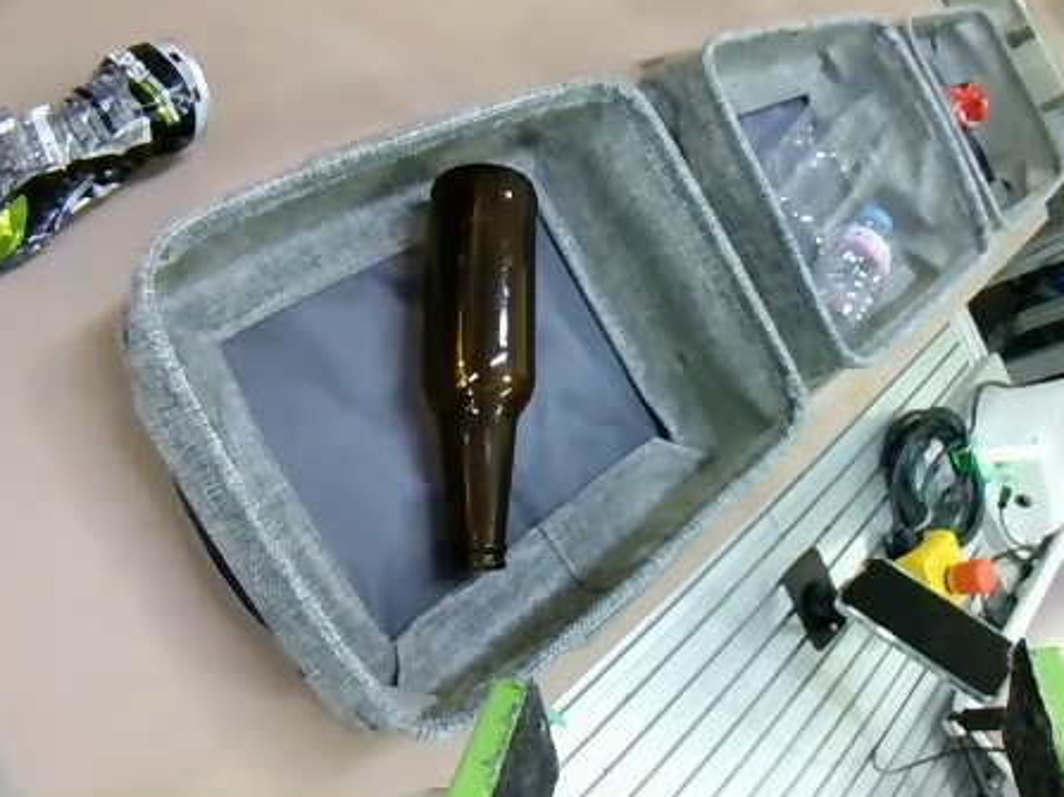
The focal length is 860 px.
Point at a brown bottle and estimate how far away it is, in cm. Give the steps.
Location: (479, 260)
Edge pixels: (472, 569), (483, 165)
Size in pixels = sqrt((483 - 472)^2 + (569 - 165)^2) = 404 px
Real size ≈ 19.5 cm
Distance from the camera = focal length * real size / size in pixels = 860 * 19.5 / 404 = 41.5 cm
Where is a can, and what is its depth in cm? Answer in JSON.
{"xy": [15, 172], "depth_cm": 27.4}
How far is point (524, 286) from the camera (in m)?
0.410
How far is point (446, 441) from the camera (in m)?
0.402
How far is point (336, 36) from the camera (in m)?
0.424
